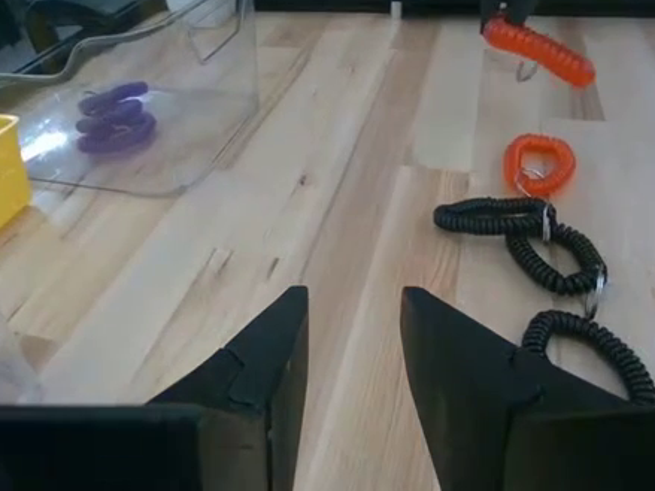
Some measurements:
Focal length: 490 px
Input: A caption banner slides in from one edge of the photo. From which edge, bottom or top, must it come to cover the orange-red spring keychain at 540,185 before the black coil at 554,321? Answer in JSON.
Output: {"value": "top"}
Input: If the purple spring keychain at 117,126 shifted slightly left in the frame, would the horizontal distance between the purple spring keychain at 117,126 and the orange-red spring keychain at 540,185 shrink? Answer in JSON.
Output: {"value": "no"}
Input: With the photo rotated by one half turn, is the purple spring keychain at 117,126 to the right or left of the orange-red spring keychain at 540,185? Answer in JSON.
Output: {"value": "right"}
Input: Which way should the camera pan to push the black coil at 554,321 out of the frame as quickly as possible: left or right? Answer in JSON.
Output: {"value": "left"}
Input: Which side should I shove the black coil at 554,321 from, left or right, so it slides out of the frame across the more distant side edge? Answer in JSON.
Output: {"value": "right"}
